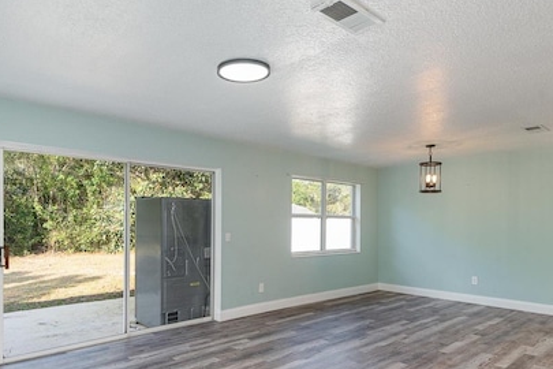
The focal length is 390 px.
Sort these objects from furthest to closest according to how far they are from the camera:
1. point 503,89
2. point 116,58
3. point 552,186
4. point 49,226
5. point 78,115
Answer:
point 552,186, point 49,226, point 78,115, point 503,89, point 116,58

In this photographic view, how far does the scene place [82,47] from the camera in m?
2.61

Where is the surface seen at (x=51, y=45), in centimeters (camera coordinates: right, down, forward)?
(-144, -88, 258)

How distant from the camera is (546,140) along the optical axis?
5.34 meters

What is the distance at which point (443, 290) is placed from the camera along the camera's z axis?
22.5ft

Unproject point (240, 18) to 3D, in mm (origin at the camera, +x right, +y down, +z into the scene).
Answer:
(-199, -905, 2264)

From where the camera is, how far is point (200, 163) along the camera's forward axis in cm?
516

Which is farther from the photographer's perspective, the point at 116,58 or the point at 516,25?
the point at 116,58

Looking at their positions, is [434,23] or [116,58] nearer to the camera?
[434,23]

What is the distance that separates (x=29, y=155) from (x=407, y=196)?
6082 millimetres

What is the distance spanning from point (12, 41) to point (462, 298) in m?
6.88

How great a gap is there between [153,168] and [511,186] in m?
5.35

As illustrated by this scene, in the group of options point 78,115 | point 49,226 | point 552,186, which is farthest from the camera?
point 552,186

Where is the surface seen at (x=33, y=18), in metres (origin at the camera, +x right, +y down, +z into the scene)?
(-1.34, -0.91, 2.24)

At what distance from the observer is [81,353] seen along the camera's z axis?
3.80 metres

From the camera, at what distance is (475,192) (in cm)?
661

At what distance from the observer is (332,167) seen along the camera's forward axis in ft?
23.2

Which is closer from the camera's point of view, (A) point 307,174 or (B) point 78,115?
(B) point 78,115

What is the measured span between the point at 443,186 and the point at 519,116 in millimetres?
2935

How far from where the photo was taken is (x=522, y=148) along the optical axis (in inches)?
234

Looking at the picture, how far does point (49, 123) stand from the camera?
3.89 meters

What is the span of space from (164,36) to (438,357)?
3.71 metres

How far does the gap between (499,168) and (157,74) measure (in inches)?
219
